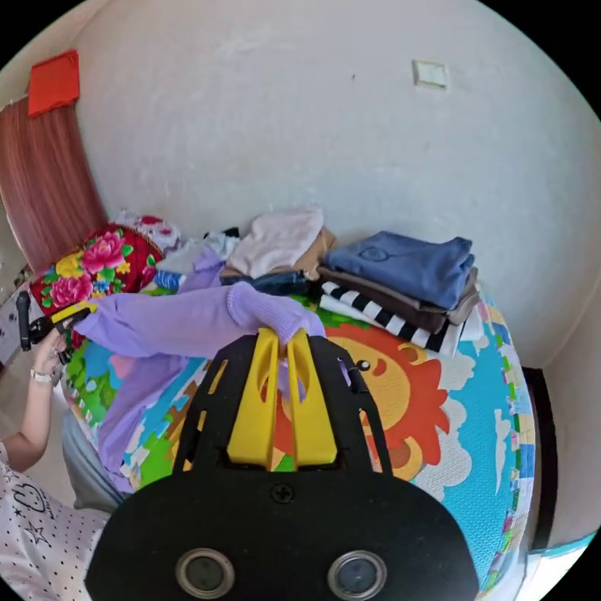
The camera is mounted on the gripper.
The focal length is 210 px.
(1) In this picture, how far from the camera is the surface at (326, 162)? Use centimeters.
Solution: It's roughly 79.2 centimeters from the lens.
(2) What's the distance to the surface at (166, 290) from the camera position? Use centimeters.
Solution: The depth is 94.2 centimeters.
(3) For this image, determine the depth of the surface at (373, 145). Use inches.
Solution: About 27.2 inches from the camera.
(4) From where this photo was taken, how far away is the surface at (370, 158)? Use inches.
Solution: 28.6 inches.
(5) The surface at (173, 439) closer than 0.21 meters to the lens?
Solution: no
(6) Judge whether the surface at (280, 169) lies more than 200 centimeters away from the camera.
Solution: no
